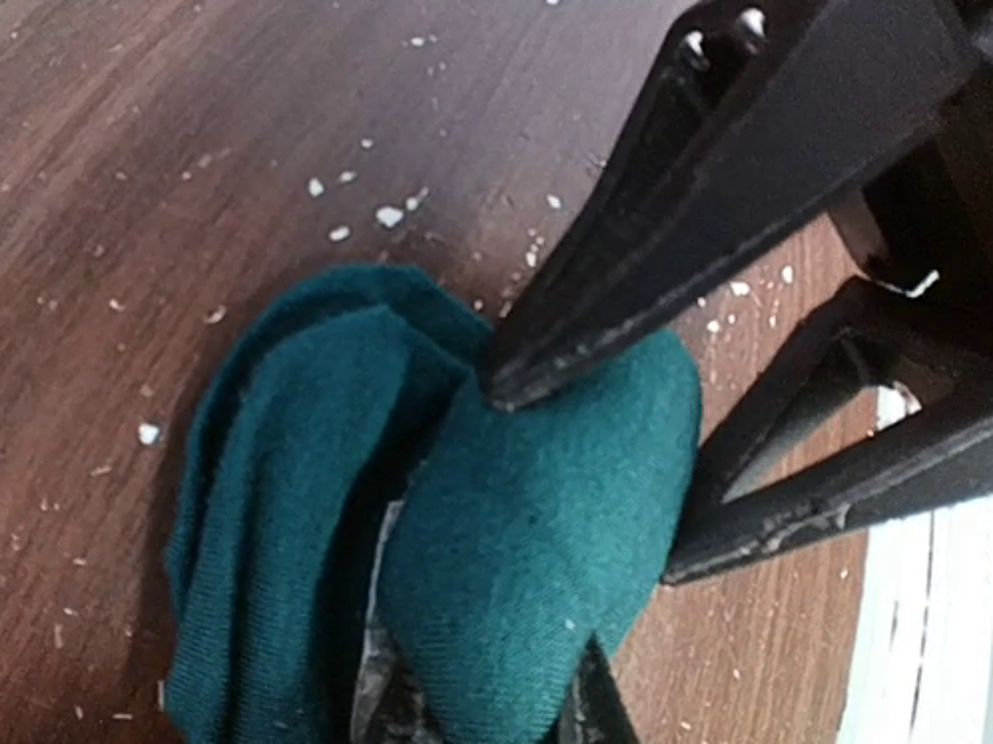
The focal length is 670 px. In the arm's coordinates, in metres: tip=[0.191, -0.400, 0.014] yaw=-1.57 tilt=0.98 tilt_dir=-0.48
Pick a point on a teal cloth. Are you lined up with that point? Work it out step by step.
Teal cloth: at (535, 531)
Going straight down, the gripper lands at: (498, 658)
Gap right in the image ≈ -0.009 m (measured in the arm's xy plane; from this camera angle, the point appears right of the landing spot)
Gap up in the image ≈ 0.018 m
Image right, in the arm's axes = (cos(yaw), sin(yaw)) = (cos(-1.57), sin(-1.57)) = (0.001, -1.000)
Image up, in the arm's axes = (-sin(yaw), cos(yaw)) = (1.000, 0.001)
Move = gap right · image right + gap up · image up = -0.009 · (0.001, -1.000) + 0.018 · (1.000, 0.001) = (0.018, 0.009) m
Target = tip + move = (0.191, -0.400) + (0.018, 0.009) = (0.209, -0.391) m
Distance to move = √(0.018² + 0.009²) = 0.02012 m
Lined up (within 0.02 m)? 0.02012 ≥ 0.02, so no
